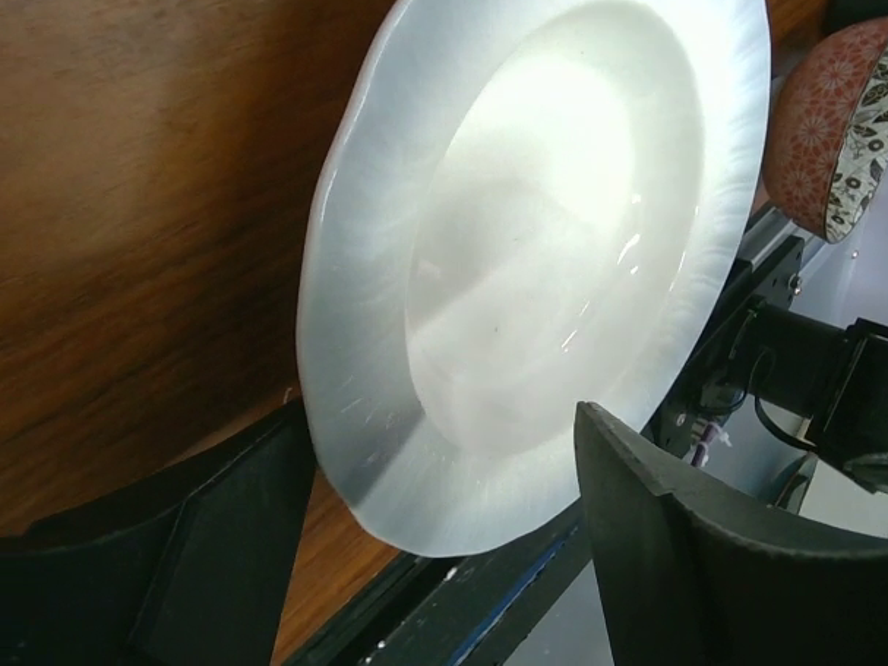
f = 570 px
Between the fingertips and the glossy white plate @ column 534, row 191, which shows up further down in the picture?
The fingertips are further down in the picture.
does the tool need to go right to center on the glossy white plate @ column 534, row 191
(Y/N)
Y.
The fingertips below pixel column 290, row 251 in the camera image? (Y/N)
Y.
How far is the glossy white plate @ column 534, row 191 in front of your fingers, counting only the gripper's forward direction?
Looks like 81 millimetres.
